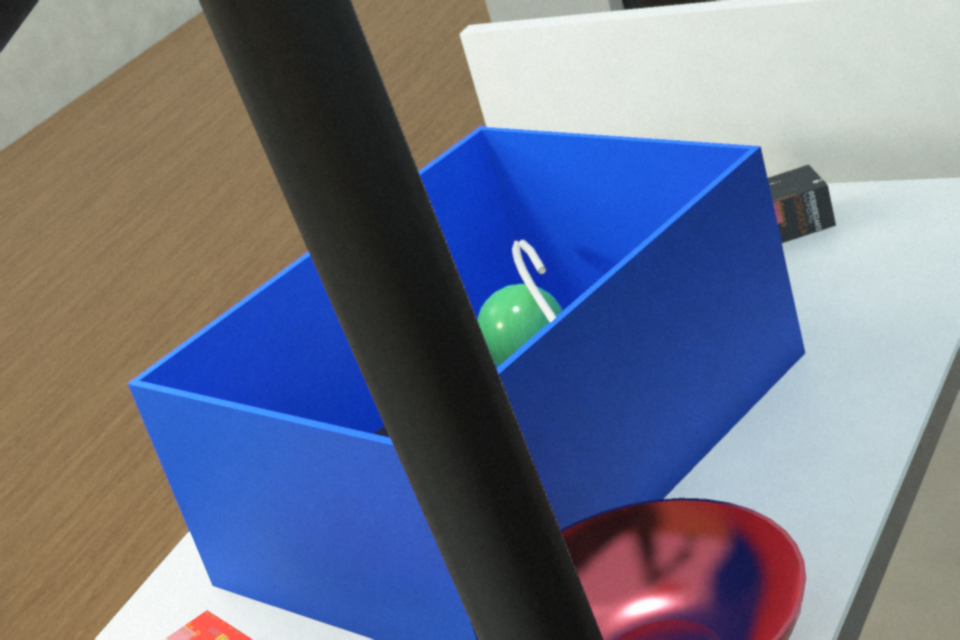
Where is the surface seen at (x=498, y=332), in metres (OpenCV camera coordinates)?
(0.013, 0.009, 1.342)

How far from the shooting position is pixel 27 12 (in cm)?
70.5

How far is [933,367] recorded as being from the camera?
1.298m

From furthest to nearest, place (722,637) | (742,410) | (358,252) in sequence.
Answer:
1. (742,410)
2. (722,637)
3. (358,252)

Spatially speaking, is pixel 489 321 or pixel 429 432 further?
pixel 489 321

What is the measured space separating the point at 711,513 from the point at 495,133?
0.422m

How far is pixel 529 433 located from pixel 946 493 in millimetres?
795

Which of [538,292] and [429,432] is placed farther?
[538,292]

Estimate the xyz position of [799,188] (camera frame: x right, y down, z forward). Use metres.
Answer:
(0.260, -0.107, 1.508)

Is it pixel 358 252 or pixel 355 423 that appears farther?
pixel 355 423

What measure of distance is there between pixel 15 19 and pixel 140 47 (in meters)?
4.926

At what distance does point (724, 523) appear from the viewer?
113.2 cm

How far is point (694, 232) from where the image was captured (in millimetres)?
1236

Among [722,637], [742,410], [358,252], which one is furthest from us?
[742,410]

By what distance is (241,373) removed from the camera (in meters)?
1.291

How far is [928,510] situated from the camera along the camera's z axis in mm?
1818

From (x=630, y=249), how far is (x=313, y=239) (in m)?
0.667

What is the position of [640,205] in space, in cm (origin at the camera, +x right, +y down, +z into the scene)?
(11.9, -8.5, 138.0)

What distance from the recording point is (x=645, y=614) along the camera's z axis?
113.6 centimetres

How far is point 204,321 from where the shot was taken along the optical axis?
12.334 ft

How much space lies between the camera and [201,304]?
12.582ft

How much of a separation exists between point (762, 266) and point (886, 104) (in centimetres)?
36.9

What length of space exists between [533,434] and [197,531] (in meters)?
0.275
